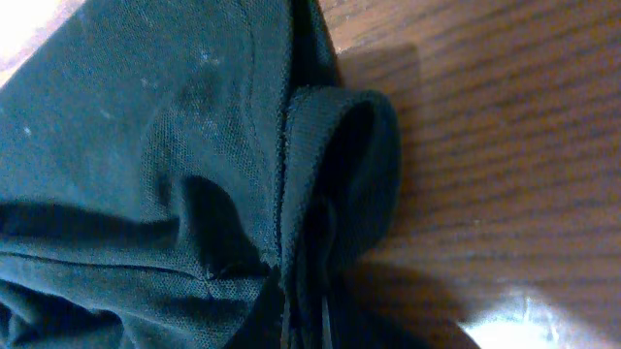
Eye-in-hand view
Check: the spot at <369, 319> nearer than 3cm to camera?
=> no
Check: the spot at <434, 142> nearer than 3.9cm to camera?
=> no
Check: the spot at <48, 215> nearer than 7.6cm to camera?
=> no
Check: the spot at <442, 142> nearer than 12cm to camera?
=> yes
